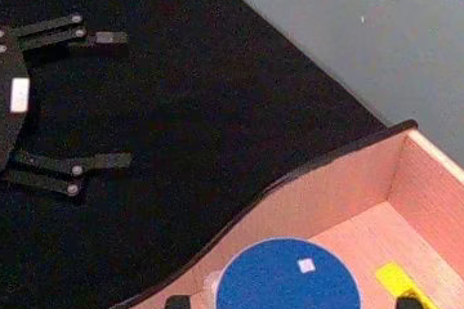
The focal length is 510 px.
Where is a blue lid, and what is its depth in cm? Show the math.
Position in the image: (288, 307)
Opposite edges: (215, 305), (360, 305)
Size in pixels = 360 - 215 = 145 px
Actual size ≈ 4.9 cm
Distance = focal length * actual size / size in pixels = 510 * 4.9 / 145 = 17.2 cm
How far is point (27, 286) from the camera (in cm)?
33.4
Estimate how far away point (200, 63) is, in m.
0.521
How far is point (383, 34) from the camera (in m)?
0.429
